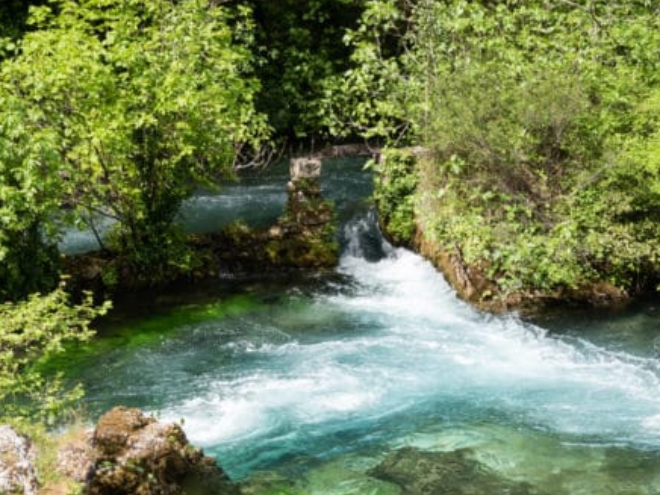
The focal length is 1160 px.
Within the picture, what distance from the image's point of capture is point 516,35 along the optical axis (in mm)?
15289

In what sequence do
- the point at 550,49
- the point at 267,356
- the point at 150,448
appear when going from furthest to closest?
the point at 550,49, the point at 267,356, the point at 150,448

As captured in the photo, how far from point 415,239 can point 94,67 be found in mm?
5211

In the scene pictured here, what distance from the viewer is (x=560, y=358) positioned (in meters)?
12.6

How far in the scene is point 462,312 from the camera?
14.2 meters

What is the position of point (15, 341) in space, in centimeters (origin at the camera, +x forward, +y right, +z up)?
(802, -221, -66)

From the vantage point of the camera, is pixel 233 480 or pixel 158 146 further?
pixel 158 146

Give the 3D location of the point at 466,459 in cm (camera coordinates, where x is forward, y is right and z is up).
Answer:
(1016, 116, -182)

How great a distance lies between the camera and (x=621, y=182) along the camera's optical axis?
45.7ft

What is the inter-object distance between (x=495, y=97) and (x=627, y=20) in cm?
211

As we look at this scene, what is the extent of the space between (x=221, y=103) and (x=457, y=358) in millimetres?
4253

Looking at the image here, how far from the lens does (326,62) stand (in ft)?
78.0

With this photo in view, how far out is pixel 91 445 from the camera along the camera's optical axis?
899cm

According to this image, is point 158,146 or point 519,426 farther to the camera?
point 158,146

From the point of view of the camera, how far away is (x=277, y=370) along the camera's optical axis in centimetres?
1222

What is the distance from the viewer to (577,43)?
1488cm

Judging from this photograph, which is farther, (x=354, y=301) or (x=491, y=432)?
(x=354, y=301)

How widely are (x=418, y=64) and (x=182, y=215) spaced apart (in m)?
4.83

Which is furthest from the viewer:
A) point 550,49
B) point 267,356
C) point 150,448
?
point 550,49

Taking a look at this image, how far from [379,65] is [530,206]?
314 cm

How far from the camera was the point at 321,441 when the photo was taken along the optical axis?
1058 centimetres

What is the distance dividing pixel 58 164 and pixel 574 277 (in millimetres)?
5959

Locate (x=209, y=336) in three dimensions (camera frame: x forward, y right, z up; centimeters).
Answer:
(1321, -138, -102)
